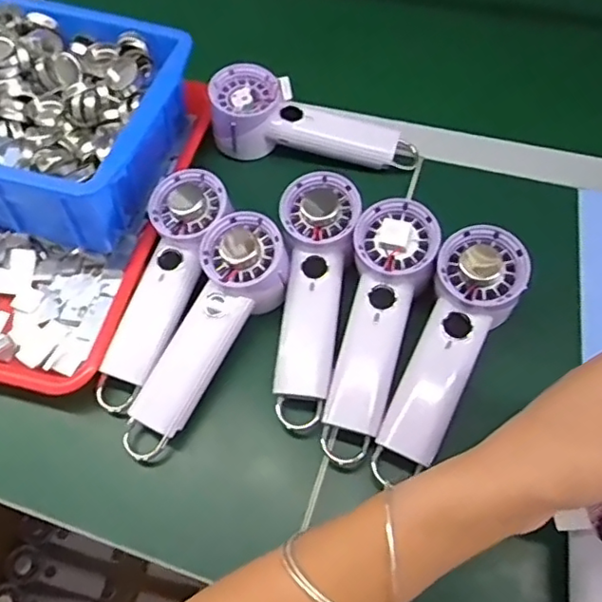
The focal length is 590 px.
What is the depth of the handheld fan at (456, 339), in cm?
43.0
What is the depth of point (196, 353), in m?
0.415
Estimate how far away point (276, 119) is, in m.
0.516
